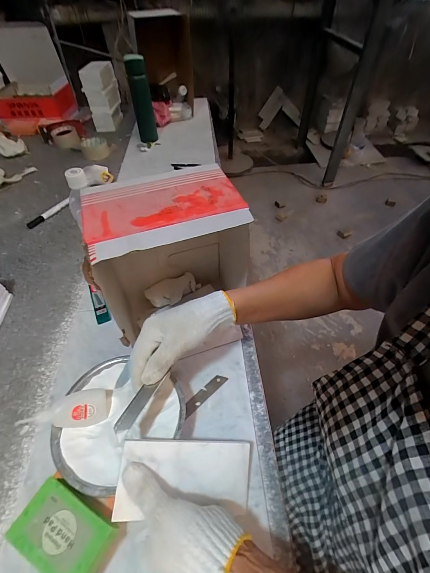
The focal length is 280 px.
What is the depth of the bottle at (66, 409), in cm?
35.6
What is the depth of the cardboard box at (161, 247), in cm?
42.8
